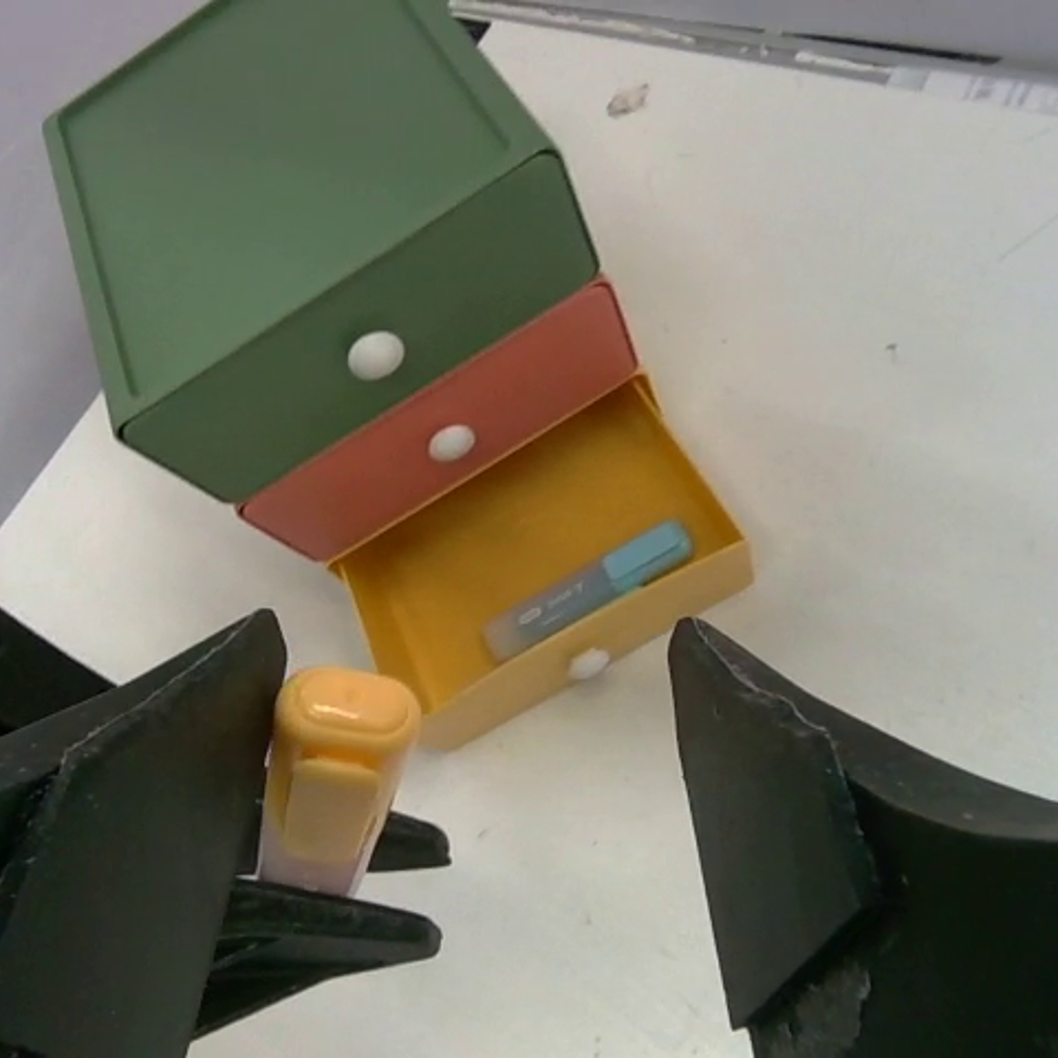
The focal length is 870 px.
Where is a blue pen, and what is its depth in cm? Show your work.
Location: (655, 552)
Opposite edges: (487, 644), (686, 535)
Size in pixels = √((686 - 487)² + (644 - 535)²) = 227 px
Actual size ≈ 11.7 cm
Distance = focal length · actual size / size in pixels = 870 · 11.7 / 227 = 44.8 cm
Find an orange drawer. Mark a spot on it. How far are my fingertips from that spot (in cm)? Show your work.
Where the fingertips would meet: at (475, 638), depth ≈ 14.9 cm
Orange drawer: at (571, 353), depth ≈ 37.8 cm
Forward = object depth - fingertip depth = 37.8 - 14.9 = 22.9 cm
Right of the fingertips ≈ 3.2 cm
Down from the fingertips ≈ -9.9 cm
Distance = √(forward² + right² + down²) = √(22.9² + 3.2² + (-9.9)²) = 25.2 cm
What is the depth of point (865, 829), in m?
0.070
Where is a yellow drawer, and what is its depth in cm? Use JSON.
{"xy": [607, 474], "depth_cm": 47.7}
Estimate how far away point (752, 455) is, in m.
0.459
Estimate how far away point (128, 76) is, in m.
0.394
